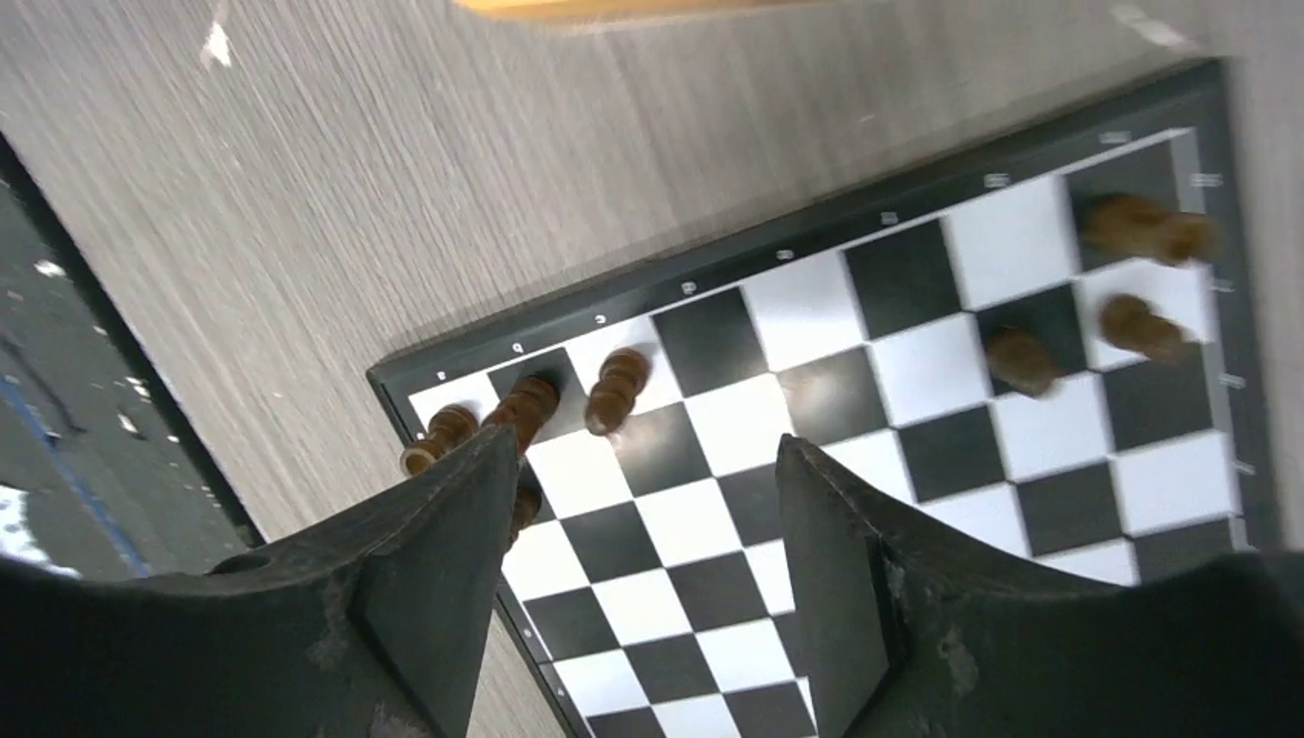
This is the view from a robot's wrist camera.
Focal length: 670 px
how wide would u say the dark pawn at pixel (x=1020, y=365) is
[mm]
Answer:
14 mm
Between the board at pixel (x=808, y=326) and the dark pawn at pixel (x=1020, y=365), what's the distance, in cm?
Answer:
6.2 cm
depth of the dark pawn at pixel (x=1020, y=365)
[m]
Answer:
0.191 m
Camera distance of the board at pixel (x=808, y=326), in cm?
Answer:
21.4 cm
